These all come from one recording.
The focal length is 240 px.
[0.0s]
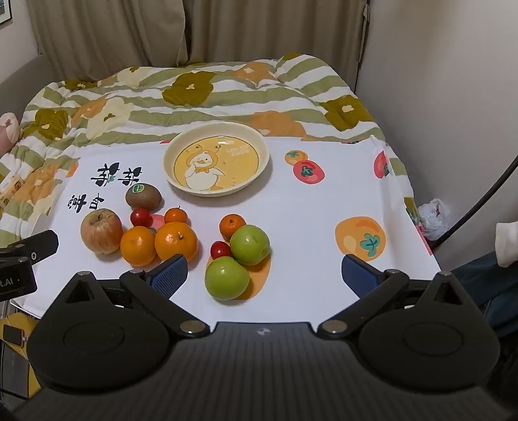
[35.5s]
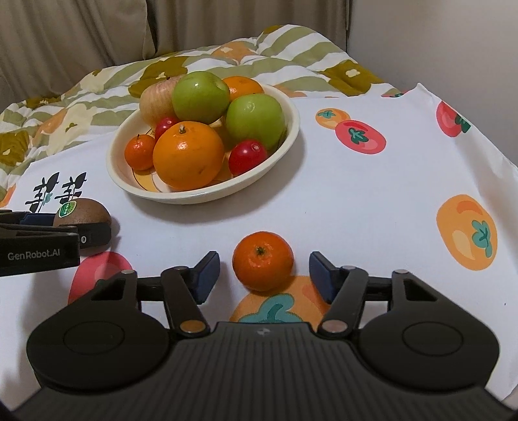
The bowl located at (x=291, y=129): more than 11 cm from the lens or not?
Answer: yes
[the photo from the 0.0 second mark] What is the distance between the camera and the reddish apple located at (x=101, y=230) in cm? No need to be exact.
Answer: 29
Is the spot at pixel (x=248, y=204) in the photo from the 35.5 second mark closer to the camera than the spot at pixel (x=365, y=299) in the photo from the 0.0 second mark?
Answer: no
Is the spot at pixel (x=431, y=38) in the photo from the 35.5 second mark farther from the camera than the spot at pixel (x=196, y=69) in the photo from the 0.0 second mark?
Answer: no
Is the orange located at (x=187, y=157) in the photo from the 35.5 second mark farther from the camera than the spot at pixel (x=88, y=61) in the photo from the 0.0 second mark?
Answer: no
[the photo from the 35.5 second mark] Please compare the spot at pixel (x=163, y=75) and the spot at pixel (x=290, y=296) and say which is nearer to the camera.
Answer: spot at pixel (x=290, y=296)
